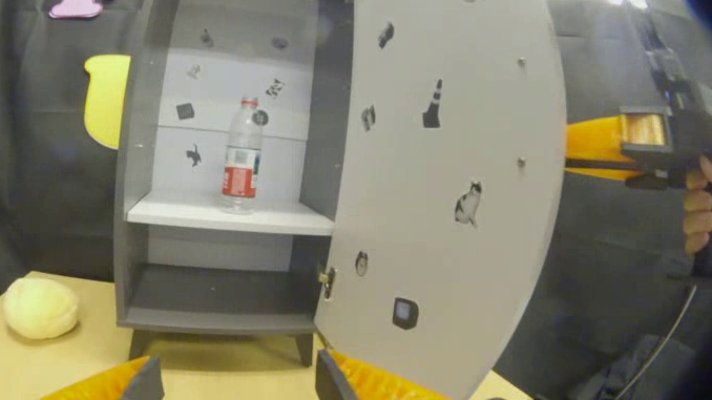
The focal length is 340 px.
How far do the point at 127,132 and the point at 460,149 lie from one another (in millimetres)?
443

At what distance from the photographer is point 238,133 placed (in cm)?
55.6

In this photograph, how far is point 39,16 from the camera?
51.2 cm

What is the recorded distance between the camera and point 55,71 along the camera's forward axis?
0.586 m

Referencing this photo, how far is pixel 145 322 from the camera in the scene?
1.475ft

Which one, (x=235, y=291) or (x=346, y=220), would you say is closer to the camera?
(x=346, y=220)

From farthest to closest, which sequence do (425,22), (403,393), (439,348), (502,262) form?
1. (425,22)
2. (439,348)
3. (502,262)
4. (403,393)

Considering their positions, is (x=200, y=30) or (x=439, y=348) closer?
(x=439, y=348)

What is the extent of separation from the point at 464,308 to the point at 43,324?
0.708 metres

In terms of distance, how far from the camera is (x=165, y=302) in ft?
1.751

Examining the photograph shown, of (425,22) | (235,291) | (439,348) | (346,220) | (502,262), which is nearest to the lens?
(502,262)

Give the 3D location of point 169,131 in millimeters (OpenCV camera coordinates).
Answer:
(-433, -189, 689)

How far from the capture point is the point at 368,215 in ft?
1.655

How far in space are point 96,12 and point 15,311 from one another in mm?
982

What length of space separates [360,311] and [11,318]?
667 mm

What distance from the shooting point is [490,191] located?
1.010 ft

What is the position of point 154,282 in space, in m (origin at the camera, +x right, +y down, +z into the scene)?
(-0.411, 0.208, 0.594)

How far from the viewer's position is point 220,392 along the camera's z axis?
0.483m

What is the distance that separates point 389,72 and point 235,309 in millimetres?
544

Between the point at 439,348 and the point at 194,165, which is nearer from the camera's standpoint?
the point at 439,348

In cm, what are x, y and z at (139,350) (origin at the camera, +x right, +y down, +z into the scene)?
(-38.8, 34.3, 48.7)

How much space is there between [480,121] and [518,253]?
0.478 ft

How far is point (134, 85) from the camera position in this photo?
15.11 inches
